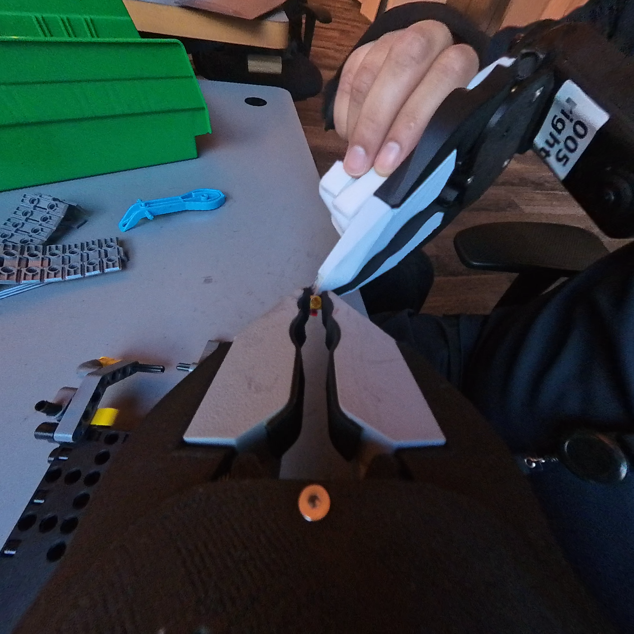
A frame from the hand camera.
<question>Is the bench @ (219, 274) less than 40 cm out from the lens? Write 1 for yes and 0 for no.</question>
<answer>1</answer>
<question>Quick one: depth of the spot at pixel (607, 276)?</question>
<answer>20.6 cm</answer>
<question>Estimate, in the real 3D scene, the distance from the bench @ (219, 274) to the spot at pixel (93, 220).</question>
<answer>13.0 cm</answer>
